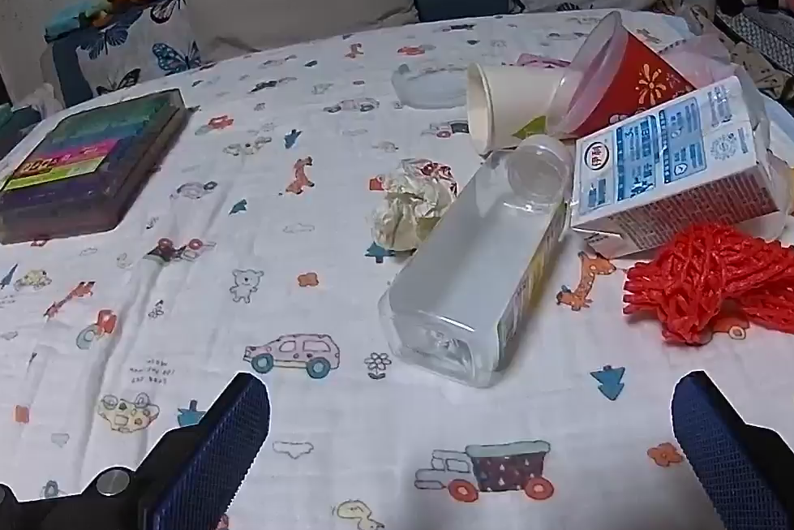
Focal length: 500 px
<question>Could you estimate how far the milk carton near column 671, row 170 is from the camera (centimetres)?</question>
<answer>Looks like 23.0 cm.</answer>
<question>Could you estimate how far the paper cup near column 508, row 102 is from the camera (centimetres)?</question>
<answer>Looks like 33.5 cm.</answer>
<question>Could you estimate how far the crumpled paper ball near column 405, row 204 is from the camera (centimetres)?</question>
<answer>Looks like 26.9 cm.</answer>
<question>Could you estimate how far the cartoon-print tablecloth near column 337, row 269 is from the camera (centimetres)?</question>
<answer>Looks like 29.3 cm.</answer>
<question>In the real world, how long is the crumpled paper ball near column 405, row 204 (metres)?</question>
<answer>Approximately 0.058 m.</answer>
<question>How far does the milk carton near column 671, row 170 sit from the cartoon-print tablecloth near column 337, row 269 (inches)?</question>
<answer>~7.7 in</answer>
